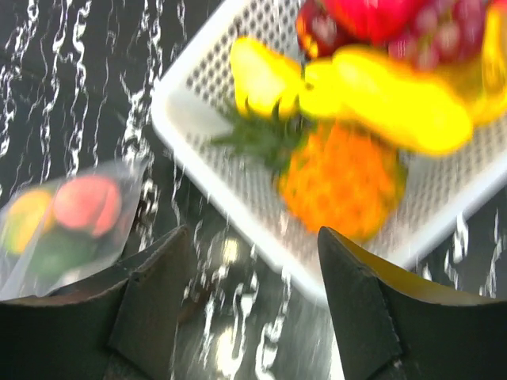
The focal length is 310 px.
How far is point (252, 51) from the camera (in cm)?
29.2
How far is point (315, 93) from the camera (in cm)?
29.1
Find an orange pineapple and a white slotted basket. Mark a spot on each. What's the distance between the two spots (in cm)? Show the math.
Orange pineapple: at (341, 180), depth ≈ 23.9 cm
White slotted basket: at (447, 188), depth ≈ 23.5 cm
Offset across the image ≈ 8.1 cm
Depth offset = 23.9 - 23.5 = 0.4 cm
Distance = √(offset across the image² + depth offset²) = √(8.1² + 0.4²) = 8.1 cm
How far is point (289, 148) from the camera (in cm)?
28.0
